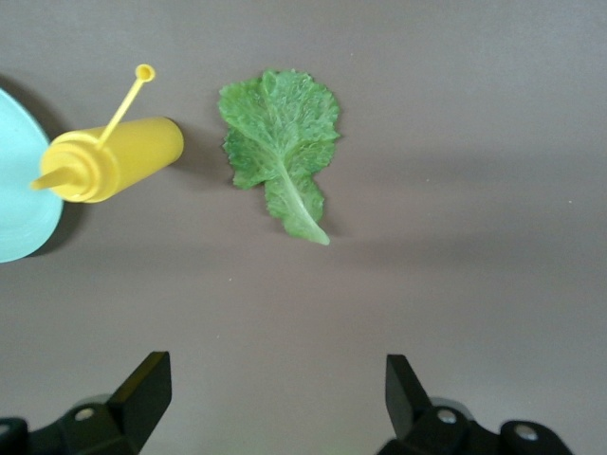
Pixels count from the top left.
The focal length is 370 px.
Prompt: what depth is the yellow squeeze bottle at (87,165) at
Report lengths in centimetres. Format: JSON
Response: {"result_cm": 22.7}

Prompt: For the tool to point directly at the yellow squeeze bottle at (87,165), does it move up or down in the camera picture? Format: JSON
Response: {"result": "up"}

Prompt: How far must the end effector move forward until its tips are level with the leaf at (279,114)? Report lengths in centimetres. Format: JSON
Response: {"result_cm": 19.6}

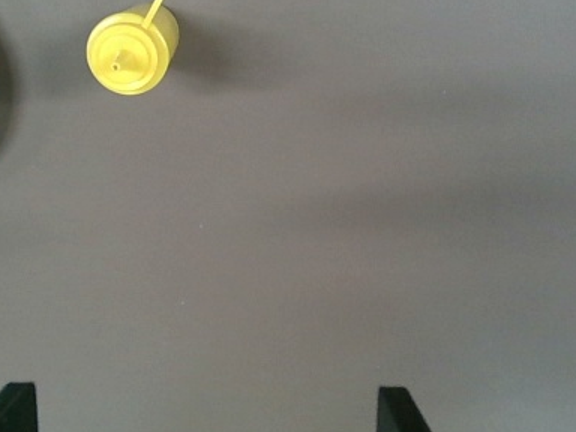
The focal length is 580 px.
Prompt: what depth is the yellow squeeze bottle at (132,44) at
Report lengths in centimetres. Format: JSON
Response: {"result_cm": 33.0}

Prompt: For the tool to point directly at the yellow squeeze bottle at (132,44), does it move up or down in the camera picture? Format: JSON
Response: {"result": "up"}

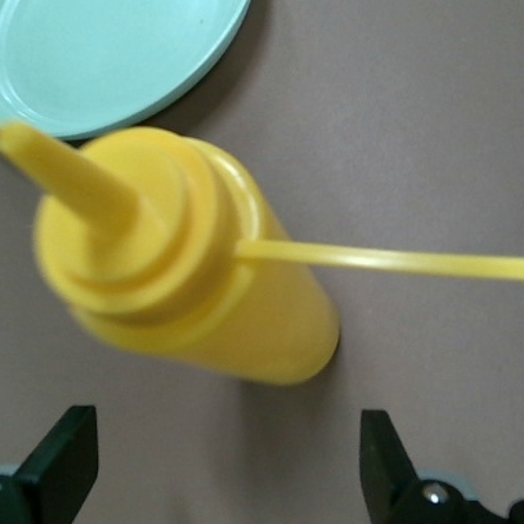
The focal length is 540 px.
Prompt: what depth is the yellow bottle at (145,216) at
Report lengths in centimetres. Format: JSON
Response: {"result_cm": 9.8}

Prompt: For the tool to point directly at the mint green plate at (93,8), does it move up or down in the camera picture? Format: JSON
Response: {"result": "up"}

